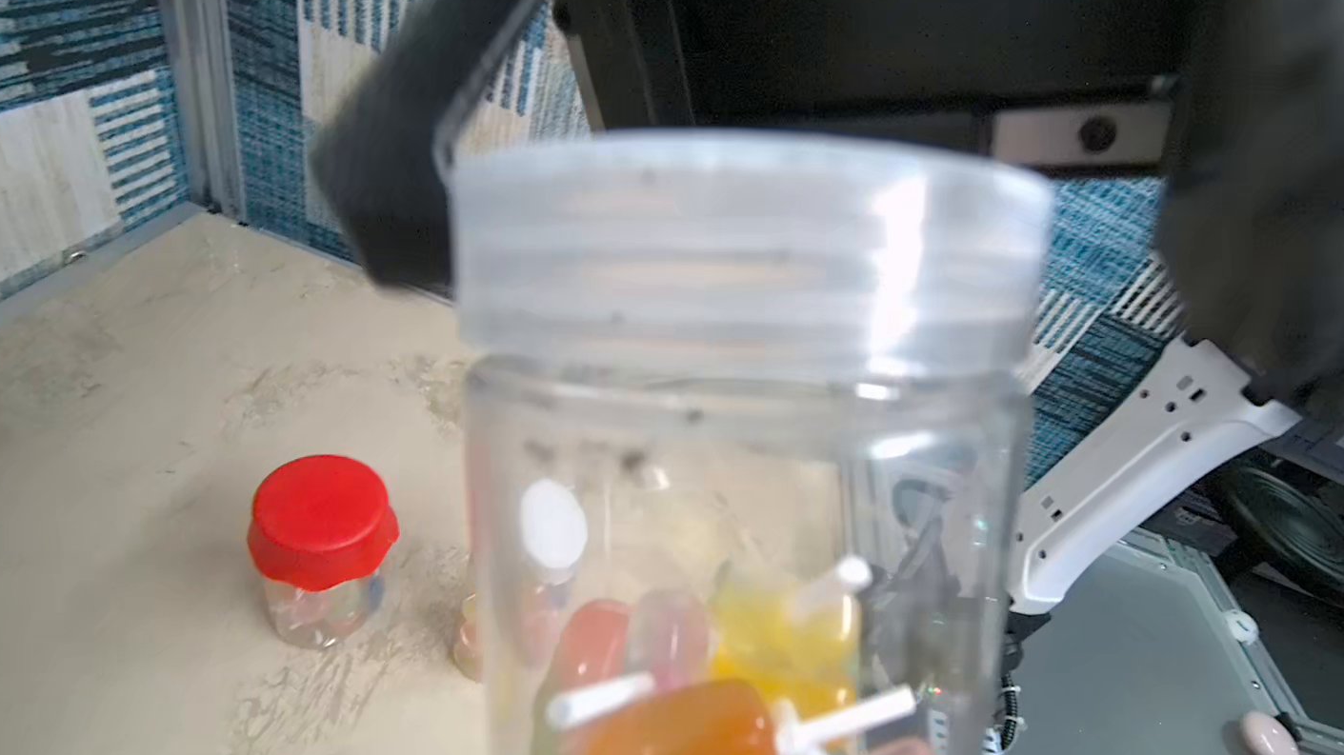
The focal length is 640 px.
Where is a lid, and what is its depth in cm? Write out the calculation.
Pixel: (323, 521)
Opposite edges: (298, 459), (339, 583)
Span in the image = sqrt((339 - 298)**2 + (583 - 459)**2) = 131 px
Actual span ~ 7.0 cm
Distance from the camera = focal length * actual span / span in the image = 640 * 7.0 / 131 = 34.2 cm
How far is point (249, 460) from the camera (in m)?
0.465
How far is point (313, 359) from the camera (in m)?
0.548
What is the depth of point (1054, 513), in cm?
42.6
